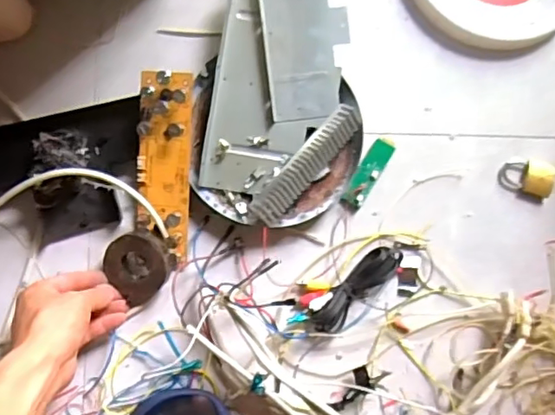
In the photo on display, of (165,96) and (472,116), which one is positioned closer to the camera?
(165,96)

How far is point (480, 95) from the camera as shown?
2.152 ft

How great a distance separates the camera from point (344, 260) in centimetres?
62.0

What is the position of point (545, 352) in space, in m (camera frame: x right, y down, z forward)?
(0.296, 0.161, 0.628)

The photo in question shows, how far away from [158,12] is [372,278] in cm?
38.0

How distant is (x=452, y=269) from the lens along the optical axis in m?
0.629

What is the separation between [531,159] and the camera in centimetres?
64.1

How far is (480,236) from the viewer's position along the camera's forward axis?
639mm

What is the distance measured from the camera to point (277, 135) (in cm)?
61.6

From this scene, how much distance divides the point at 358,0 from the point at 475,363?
426mm

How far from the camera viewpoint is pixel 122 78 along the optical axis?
2.103ft

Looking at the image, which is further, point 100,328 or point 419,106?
point 419,106

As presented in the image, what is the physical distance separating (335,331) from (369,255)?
0.293 ft

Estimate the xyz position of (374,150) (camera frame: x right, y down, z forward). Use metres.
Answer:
(0.108, -0.064, 0.631)

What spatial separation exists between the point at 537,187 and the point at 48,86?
55.3 centimetres

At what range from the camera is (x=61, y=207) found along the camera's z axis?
60.0 centimetres

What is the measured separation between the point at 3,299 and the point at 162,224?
0.183 m

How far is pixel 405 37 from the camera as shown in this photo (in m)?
0.653

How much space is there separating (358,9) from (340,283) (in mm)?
312

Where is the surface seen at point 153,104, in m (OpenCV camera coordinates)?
(-0.126, -0.105, 0.581)
